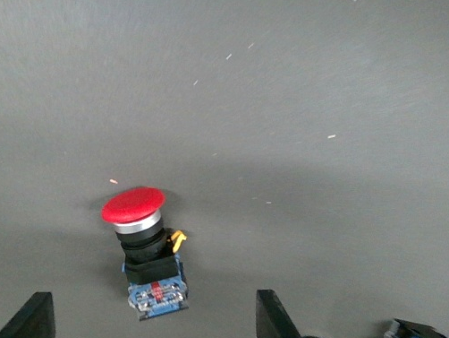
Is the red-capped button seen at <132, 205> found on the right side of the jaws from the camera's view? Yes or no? No
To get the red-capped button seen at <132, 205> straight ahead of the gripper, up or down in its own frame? Up
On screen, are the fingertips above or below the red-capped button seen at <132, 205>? Below
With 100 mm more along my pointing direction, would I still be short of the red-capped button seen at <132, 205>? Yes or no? No
